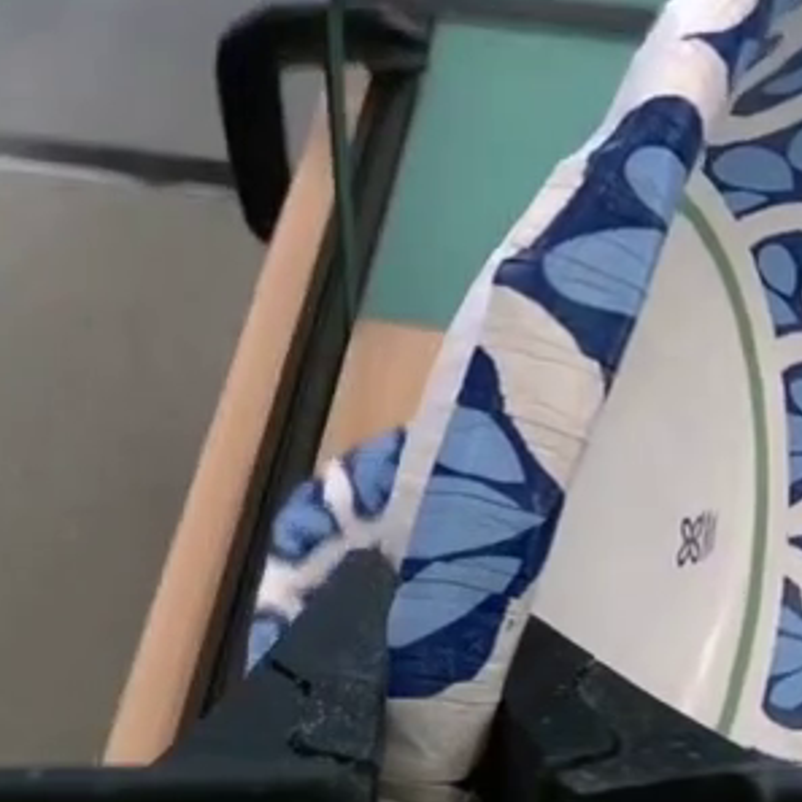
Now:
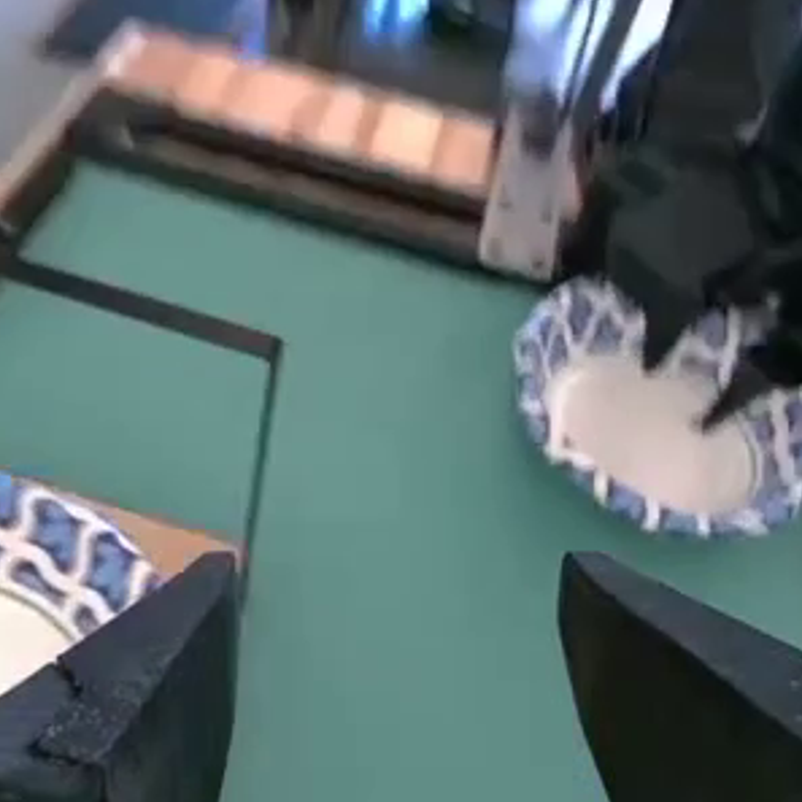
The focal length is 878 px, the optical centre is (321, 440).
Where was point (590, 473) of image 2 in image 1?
out of view
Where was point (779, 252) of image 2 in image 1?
out of view
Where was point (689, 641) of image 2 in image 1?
on the gripper
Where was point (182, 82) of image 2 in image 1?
out of view
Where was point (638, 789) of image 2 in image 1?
on the gripper
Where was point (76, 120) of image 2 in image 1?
out of view
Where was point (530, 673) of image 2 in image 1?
out of view
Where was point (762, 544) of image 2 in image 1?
out of view
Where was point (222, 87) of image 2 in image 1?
out of view
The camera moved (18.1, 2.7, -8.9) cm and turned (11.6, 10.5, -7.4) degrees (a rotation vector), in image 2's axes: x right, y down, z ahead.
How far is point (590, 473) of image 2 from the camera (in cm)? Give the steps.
In image 1: out of view, so can't triangulate
Depth by eye ≈ 46.1 cm
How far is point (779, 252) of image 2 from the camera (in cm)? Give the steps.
In image 1: out of view, so can't triangulate
Depth by eye ≈ 33.1 cm
